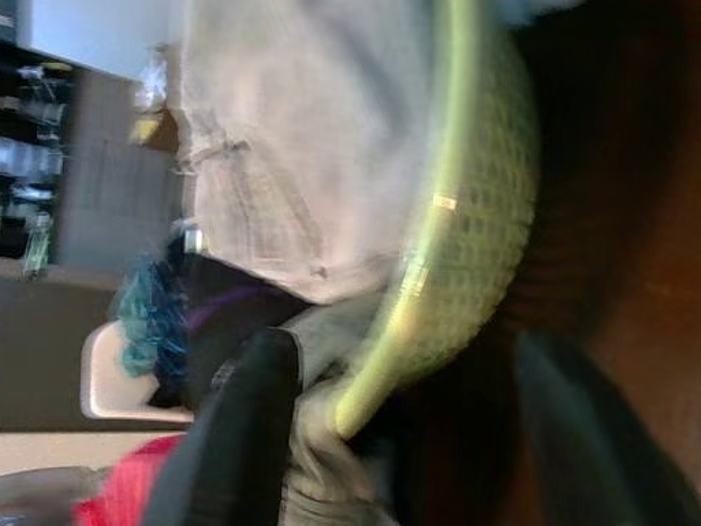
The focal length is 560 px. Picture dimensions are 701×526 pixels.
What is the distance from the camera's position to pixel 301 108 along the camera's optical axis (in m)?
0.263

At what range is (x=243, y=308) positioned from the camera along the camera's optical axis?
323 millimetres

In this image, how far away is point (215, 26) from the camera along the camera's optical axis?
0.914 ft

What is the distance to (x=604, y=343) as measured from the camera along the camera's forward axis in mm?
216

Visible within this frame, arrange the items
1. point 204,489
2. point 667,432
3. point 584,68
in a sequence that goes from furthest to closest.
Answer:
point 584,68
point 667,432
point 204,489

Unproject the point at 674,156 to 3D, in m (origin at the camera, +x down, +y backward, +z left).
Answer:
(-0.040, -0.204, -0.120)

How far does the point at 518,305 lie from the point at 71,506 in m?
0.451

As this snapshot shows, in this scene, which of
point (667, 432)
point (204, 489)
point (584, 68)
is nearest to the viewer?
point (204, 489)

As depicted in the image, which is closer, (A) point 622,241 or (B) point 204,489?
(B) point 204,489

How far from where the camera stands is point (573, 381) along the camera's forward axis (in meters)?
0.083

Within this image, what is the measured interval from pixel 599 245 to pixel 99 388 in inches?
45.14

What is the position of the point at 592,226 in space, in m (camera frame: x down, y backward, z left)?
(-0.015, -0.229, -0.101)

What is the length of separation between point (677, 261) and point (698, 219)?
1.6 cm

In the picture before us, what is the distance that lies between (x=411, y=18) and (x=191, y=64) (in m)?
0.153

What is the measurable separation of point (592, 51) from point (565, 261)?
0.092 meters

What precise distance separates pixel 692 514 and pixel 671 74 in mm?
195

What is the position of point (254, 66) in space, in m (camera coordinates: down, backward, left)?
(-0.096, -0.274, 0.047)

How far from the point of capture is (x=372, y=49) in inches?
8.61

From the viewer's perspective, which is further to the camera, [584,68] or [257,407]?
[584,68]

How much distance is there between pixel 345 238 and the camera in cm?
26.4

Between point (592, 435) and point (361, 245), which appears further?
point (361, 245)

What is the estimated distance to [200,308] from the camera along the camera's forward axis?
34.3 cm

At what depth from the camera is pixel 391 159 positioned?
0.230 m
